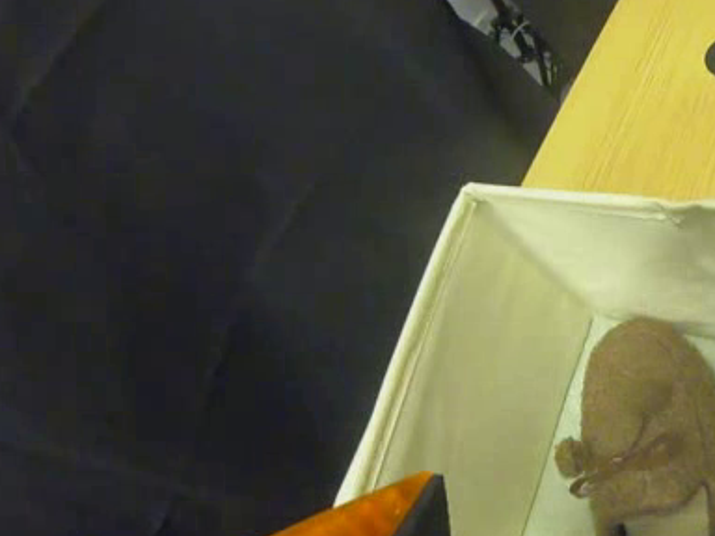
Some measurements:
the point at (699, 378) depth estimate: 0.293 metres.
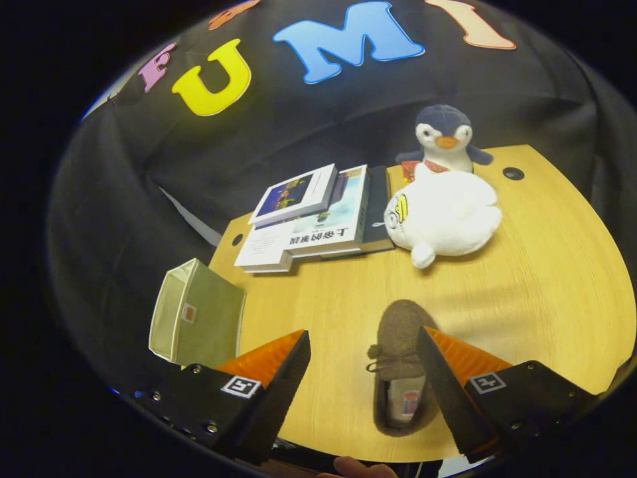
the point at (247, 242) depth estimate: 0.555 metres.
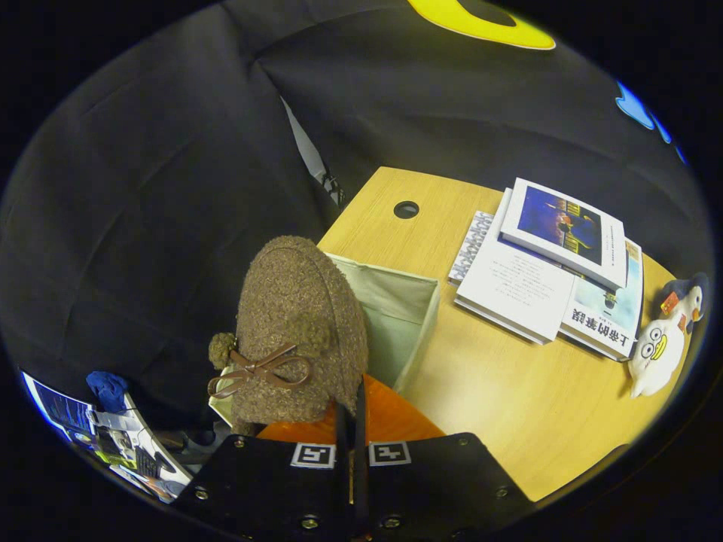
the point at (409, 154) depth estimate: 0.590 metres.
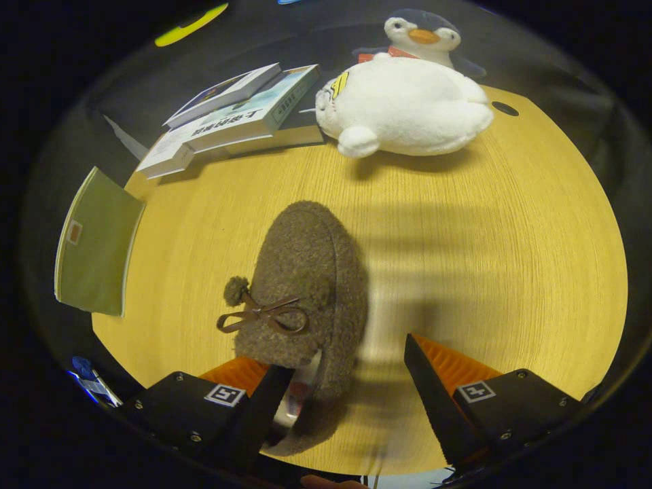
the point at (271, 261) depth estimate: 0.156 metres.
